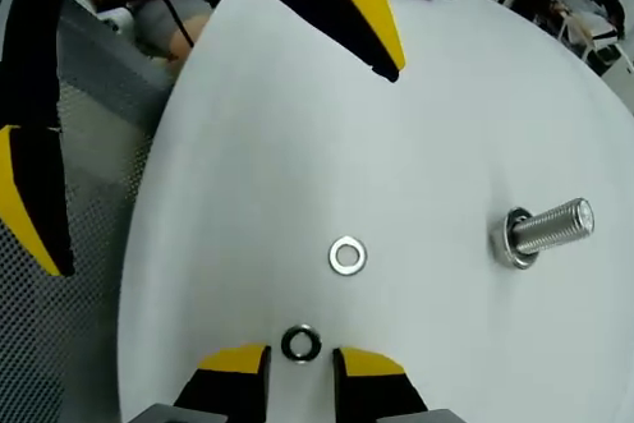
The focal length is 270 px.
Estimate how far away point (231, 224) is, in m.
0.138
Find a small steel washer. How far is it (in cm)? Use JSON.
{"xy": [297, 330], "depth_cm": 12.5}
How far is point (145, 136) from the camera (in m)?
0.166
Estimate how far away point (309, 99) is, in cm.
15.5
